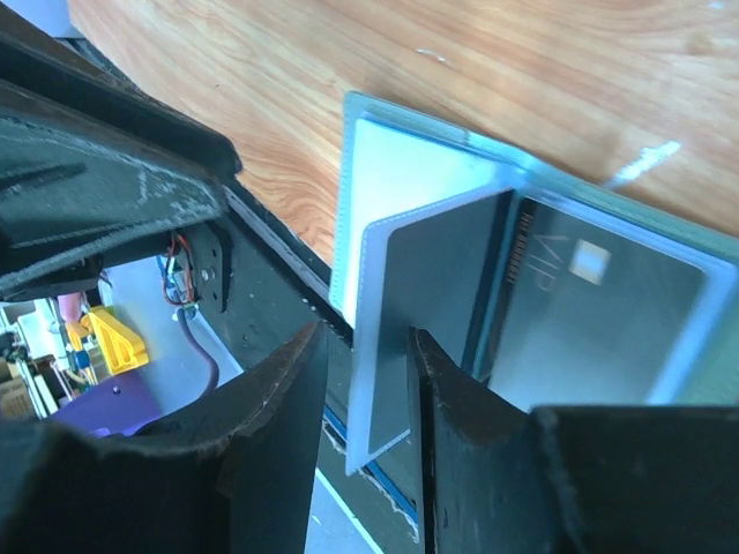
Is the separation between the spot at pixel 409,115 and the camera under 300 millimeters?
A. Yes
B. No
A.
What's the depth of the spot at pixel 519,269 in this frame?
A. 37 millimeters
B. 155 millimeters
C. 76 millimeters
B.
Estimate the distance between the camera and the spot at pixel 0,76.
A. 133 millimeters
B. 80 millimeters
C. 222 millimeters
A.
